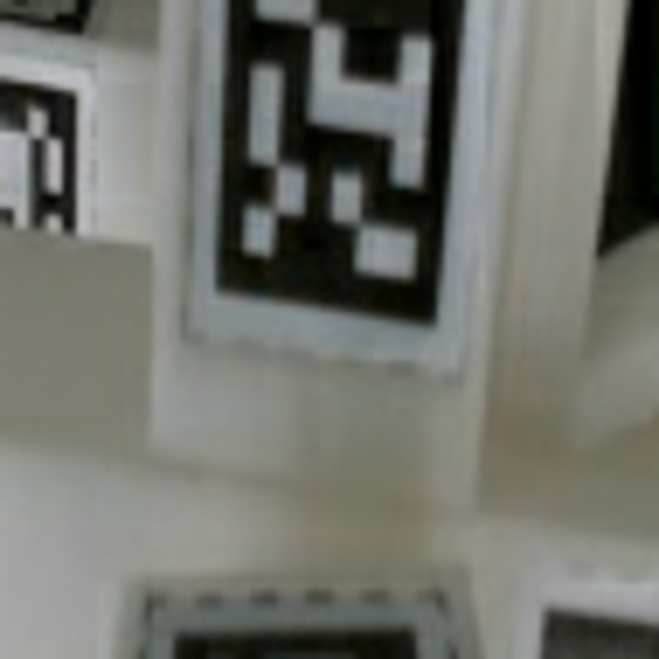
How far does the camera sit from the upright tagged bar at <357, 86>? Give it in centimeters. Leave out the unit.
9.0
What's the depth of the point at <593, 350> in this frame? Give it in centimeters. Leave out the unit.
10.7
How far back from the lens is the point at <412, 232>? Give it in centimeters. Leave out the unit.
9.3
What distance separates the point at <260, 128> from the camera? Give it in centimeters. Leave out the unit.
9.1
What's the distance to the point at <267, 523> from the camera position? Give it in centimeters. Leave out the unit.
9.9
